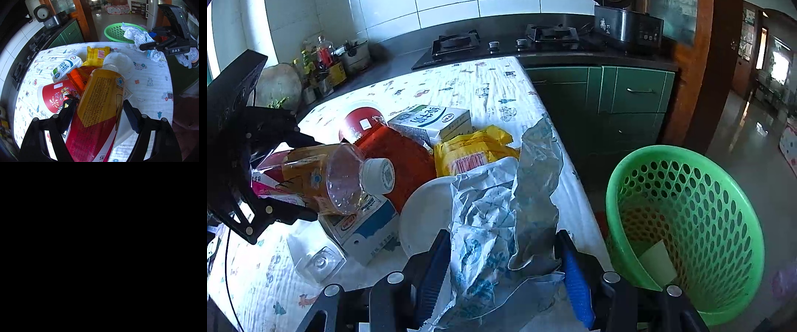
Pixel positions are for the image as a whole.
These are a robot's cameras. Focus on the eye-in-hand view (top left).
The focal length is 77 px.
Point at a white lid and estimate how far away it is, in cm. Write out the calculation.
Pixel: (119, 63)
Endpoints: (107, 55), (134, 72)
Apparent size = sqrt((134 - 107)**2 + (72 - 55)**2) = 32 px
Actual size ~ 8.7 cm
Distance from the camera = focal length * actual size / apparent size = 77 * 8.7 / 32 = 20.9 cm
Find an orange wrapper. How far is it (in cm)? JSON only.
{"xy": [77, 78], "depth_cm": 15.1}
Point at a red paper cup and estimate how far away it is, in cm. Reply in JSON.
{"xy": [54, 96], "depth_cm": 13.9}
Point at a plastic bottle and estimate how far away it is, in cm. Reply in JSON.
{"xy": [102, 99], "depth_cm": 8.3}
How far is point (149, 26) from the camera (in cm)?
122.4
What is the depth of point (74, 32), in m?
0.855
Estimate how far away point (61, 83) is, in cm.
15.5
